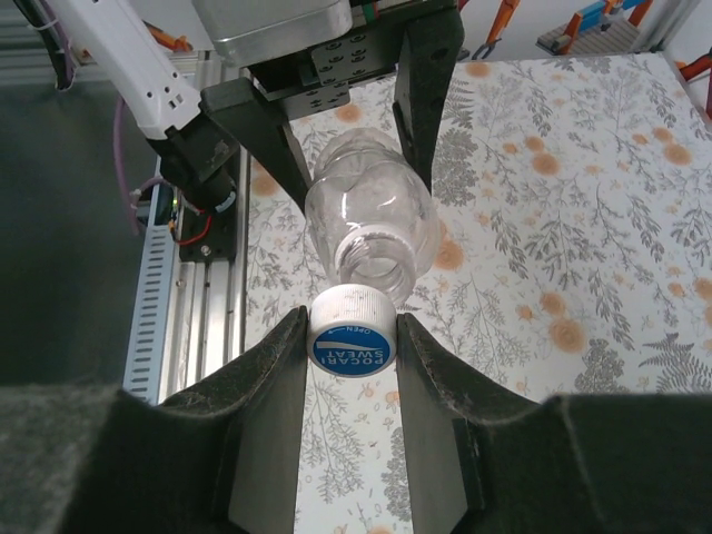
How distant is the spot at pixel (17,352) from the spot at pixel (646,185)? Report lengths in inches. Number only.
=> 33.3
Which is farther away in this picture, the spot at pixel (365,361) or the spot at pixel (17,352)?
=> spot at pixel (17,352)
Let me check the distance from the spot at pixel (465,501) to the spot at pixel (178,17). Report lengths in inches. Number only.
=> 32.4
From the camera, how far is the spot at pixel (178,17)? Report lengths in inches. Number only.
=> 27.3
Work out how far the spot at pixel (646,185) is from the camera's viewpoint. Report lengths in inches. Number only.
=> 24.4
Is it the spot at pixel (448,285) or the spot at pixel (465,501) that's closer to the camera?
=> spot at pixel (465,501)
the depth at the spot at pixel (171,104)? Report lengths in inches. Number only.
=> 17.4
